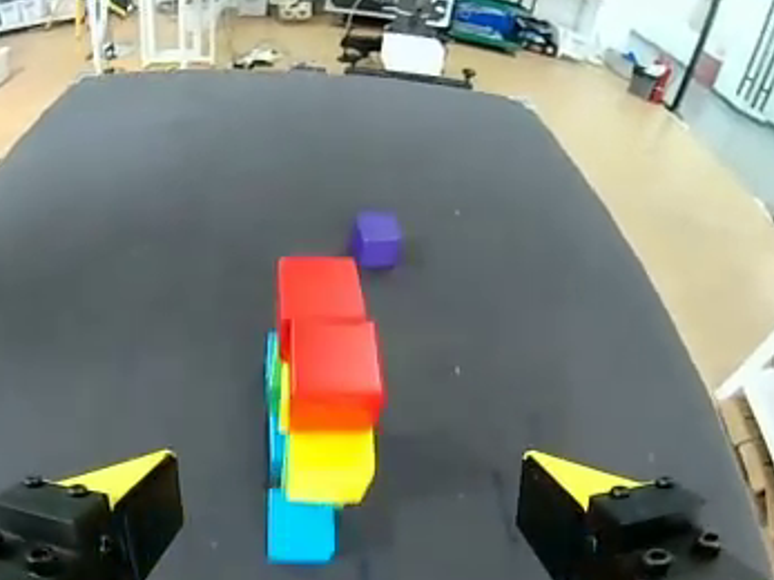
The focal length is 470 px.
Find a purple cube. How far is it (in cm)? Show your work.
Pixel: (373, 237)
Endpoints: (376, 210), (376, 268)
Size in the image = 268 - 210 = 58 px
Actual size ≈ 4.4 cm
Depth = focal length * actual size / size in the image = 470 * 4.4 / 58 = 35.7 cm
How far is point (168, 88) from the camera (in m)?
0.540
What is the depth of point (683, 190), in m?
2.316
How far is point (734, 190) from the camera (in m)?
2.557
